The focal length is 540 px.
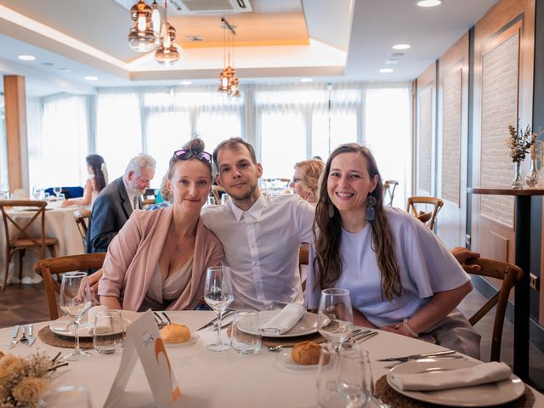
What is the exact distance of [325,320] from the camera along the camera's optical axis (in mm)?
1279

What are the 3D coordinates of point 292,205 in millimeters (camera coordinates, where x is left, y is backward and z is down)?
(-98, -2525, 6)

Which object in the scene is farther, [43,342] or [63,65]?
[63,65]

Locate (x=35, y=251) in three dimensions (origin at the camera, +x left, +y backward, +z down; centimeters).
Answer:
(270, -611, 54)

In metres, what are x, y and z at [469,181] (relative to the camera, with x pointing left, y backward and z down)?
(-2.32, -6.27, -0.26)

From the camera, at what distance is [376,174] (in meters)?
2.19

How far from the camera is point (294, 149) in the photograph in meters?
11.6

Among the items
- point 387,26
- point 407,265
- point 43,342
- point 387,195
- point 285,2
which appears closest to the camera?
point 43,342

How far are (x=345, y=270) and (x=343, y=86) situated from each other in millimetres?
9664

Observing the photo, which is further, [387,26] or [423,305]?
[387,26]

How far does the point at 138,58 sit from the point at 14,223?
573cm

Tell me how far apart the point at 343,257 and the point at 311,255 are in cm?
14

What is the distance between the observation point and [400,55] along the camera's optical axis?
816cm

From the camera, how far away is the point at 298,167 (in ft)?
14.4

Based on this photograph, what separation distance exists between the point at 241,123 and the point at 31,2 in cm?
539

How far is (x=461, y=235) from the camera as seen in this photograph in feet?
21.9

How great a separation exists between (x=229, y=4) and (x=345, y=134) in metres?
4.93

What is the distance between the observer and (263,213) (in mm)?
2465

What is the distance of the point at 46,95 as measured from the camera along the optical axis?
12.9 m

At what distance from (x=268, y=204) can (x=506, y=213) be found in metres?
3.13

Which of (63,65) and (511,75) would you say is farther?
(63,65)

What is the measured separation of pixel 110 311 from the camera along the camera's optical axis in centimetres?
161

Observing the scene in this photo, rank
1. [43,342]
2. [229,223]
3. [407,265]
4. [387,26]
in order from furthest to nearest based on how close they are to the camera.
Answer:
[387,26] > [229,223] > [407,265] > [43,342]
